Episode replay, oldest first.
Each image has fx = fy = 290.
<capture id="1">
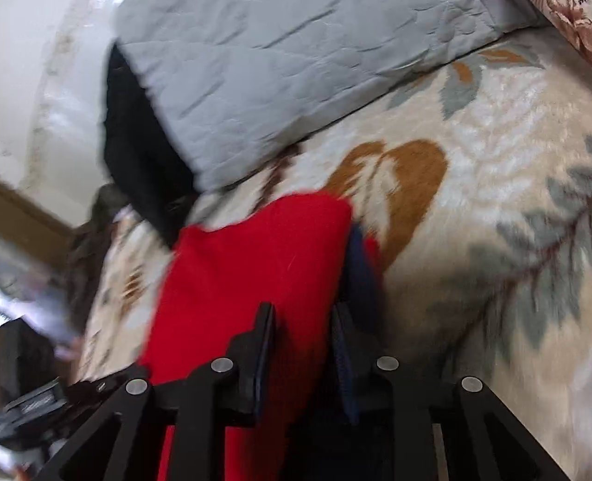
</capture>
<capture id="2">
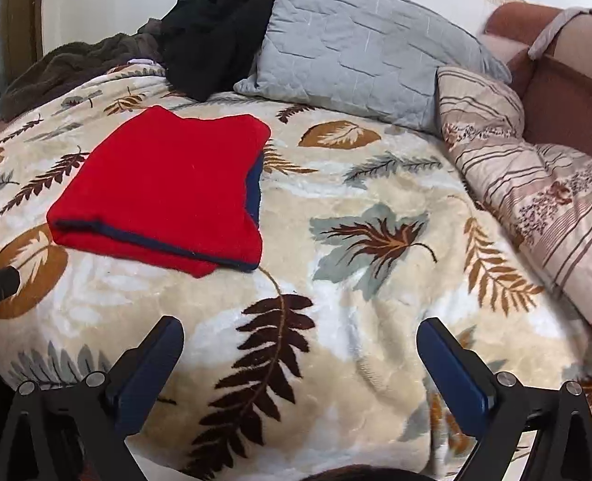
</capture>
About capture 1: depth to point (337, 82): 237 mm.
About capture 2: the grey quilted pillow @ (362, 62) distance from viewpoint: 527 mm.
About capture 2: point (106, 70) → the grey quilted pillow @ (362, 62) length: 726 mm.
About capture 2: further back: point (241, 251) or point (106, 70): Point (106, 70).
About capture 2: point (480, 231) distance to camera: 339 mm.
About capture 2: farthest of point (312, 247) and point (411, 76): Point (411, 76).
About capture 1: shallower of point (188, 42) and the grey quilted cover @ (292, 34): The grey quilted cover @ (292, 34).
